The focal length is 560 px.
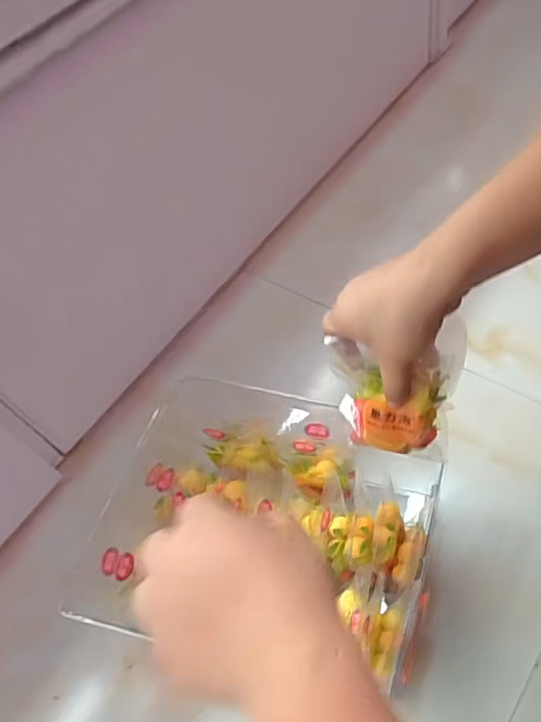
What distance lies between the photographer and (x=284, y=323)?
80.0cm

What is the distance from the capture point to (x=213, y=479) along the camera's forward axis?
1.892 ft

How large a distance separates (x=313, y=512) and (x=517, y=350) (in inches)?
14.20

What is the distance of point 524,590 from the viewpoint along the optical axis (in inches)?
21.05

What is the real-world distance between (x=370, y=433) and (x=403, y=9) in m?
0.861

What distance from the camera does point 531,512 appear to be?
56.8cm

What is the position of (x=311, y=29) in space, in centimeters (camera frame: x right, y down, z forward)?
(8.1, -48.2, 95.0)

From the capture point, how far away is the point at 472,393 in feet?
2.182

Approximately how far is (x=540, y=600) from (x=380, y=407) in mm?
316

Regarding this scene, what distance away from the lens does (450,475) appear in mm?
606

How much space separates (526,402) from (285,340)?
32.6 cm

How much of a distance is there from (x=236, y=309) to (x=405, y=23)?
2.013ft

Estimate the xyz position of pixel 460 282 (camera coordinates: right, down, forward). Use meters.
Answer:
(0.119, -0.043, 0.339)

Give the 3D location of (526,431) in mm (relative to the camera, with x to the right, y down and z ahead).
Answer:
(311, 91, 628)

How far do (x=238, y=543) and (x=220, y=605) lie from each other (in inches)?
1.04

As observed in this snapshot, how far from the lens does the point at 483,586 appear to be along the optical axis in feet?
1.798

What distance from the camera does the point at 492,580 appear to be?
54.9 cm

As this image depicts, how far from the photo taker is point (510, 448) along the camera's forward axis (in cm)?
61.6
